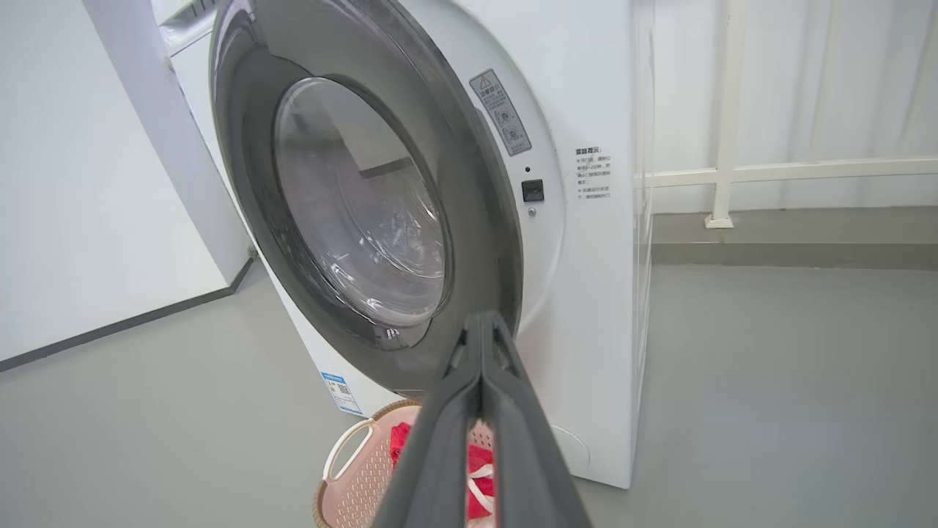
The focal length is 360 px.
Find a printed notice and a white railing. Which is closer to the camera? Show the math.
Printed notice: pixel (594, 162), depth ≈ 32.3 cm
White railing: pixel (812, 169), depth ≈ 92.6 cm
Comparison: 32.3 < 92.6
Closer to the camera: printed notice
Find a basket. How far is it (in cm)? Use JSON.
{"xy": [349, 493], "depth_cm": 51.0}
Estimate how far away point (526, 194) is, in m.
0.382
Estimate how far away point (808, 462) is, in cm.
50.1
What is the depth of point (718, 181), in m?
1.012
